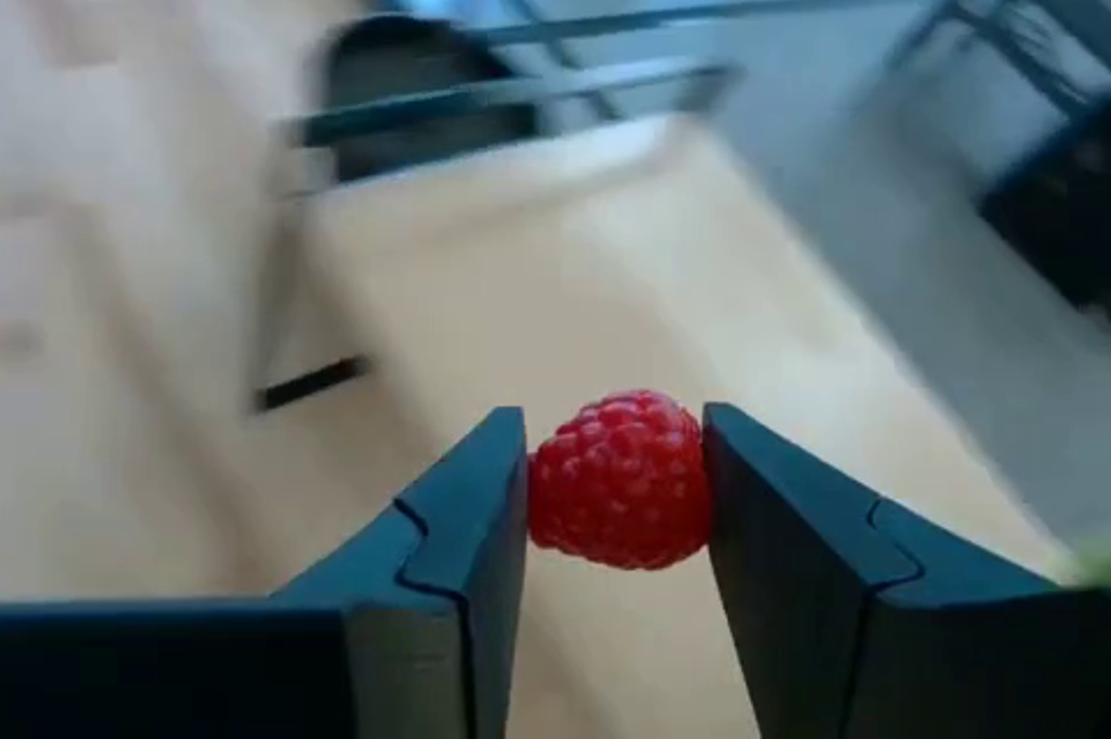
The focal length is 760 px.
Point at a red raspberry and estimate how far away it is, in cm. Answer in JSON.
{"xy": [620, 486], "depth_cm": 9.7}
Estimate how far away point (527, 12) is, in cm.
212.2
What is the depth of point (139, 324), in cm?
35.3
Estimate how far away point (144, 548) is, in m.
0.30
